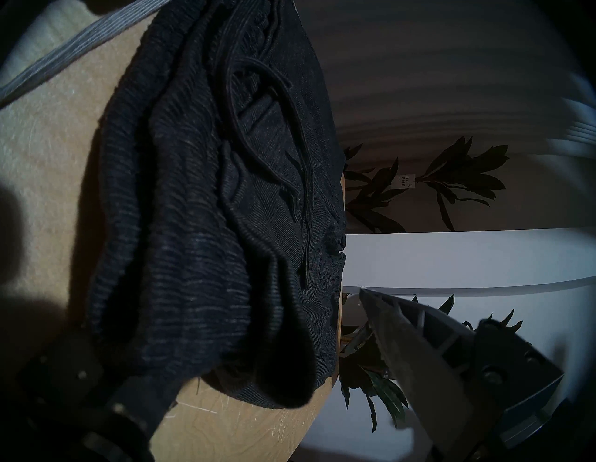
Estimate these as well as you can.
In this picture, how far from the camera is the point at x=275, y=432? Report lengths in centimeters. Roughly 19.5 centimeters
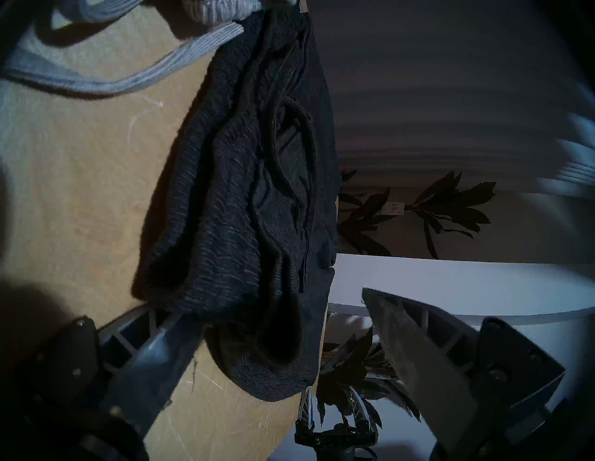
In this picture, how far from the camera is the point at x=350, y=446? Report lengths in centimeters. Roughly 32.0 centimeters
